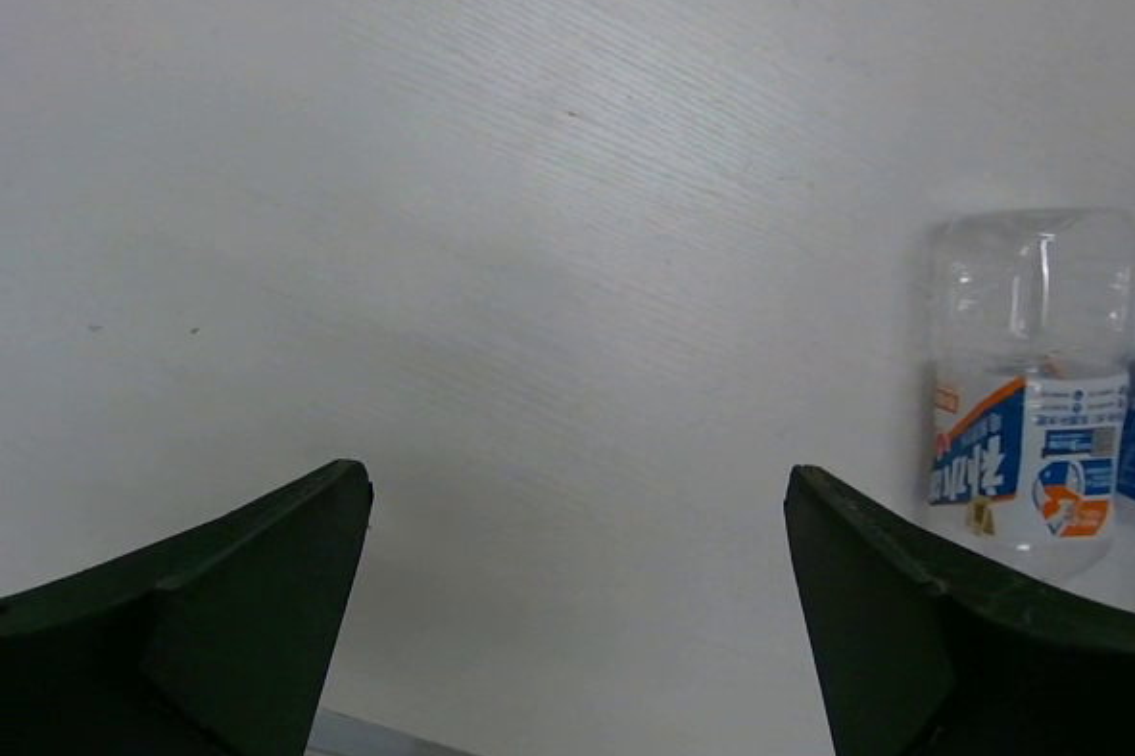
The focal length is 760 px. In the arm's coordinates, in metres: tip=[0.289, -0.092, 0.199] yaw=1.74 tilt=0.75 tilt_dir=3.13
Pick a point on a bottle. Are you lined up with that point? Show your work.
Bottle: at (1030, 300)
Spot straight below the gripper: (520, 370)
Gap right in the image ≈ 0.223 m
Gap up in the image ≈ 0.031 m
Image right, in the arm's axes = (cos(yaw), sin(yaw)) = (cos(1.74), sin(1.74)) = (-0.168, 0.986)
Image up, in the arm's axes = (-sin(yaw), cos(yaw)) = (-0.986, -0.168)
Move = gap right × image right + gap up × image up = 0.223 × (-0.168, 0.986) + 0.031 × (-0.986, -0.168) = (-0.068, 0.215) m
New position = tip + move = (0.289, -0.092) + (-0.068, 0.215) = (0.221, 0.123) m
Distance to move = √((-0.068)² + 0.215²) = 0.225 m
Lined up (within 0.02 m)? 0.225 ≥ 0.02, so no
